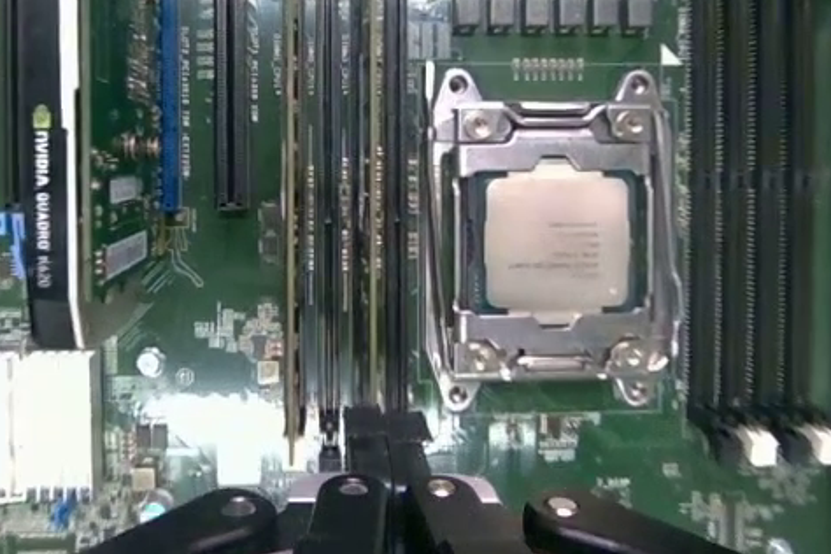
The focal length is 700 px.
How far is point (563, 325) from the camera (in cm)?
20.7
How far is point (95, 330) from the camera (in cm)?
15.1
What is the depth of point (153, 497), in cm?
20.9
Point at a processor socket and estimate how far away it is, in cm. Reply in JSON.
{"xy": [549, 248], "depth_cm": 20.5}
